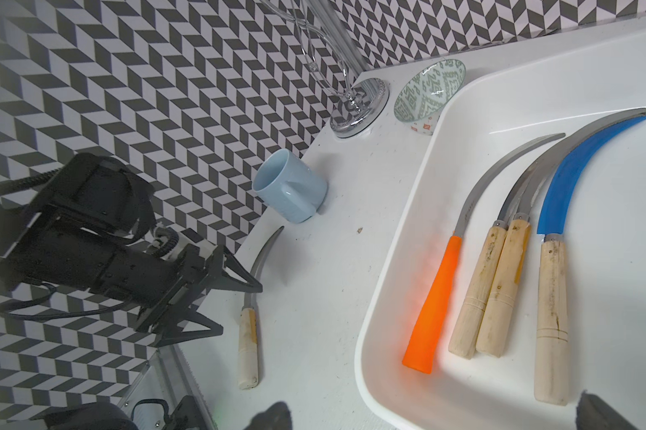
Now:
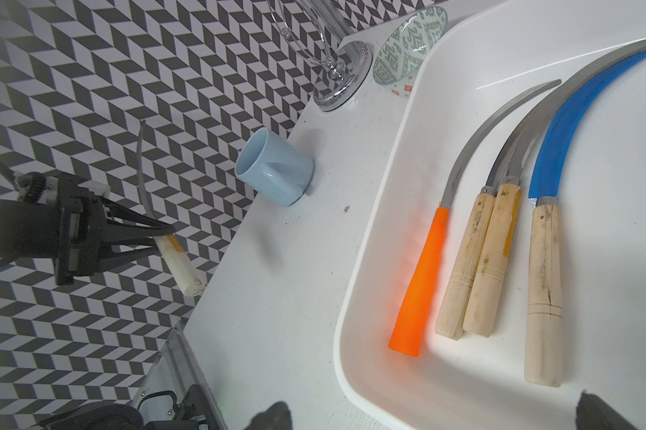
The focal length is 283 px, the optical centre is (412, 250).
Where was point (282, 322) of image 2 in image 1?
[288, 336]
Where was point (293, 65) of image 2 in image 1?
[311, 93]
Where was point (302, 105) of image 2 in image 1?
[316, 129]
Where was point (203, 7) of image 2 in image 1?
[236, 36]
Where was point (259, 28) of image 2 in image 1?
[284, 58]
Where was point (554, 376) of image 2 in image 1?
[562, 394]
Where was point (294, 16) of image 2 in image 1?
[317, 50]
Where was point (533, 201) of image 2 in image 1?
[541, 236]
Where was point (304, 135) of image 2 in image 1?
[320, 158]
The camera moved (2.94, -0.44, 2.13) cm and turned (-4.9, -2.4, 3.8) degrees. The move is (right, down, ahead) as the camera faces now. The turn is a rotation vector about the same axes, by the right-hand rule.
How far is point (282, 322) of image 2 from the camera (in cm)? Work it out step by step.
In image 1: (288, 336)
Lens distortion: small
Corrected for the turn = (288, 336) rotated by (4.9, 2.4, -3.8) degrees = (309, 316)
Parallax in x = 309 - 282 = 27 px
Pixels from centre = 309 - 412 = -103 px
Depth = (focal length * move right - pixels from centre * move ahead) / parallax = (283 * 2.94 - (-103) * 2.13) / 27 = (832.02 - (-219.39)) / 27 = 1051.41 / 27 = 38.9 cm
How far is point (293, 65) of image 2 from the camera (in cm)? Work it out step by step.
In image 1: (311, 93)
Lens distortion: small, but non-square pixels can throw off triangulation
Estimated depth ~ 63.6 cm
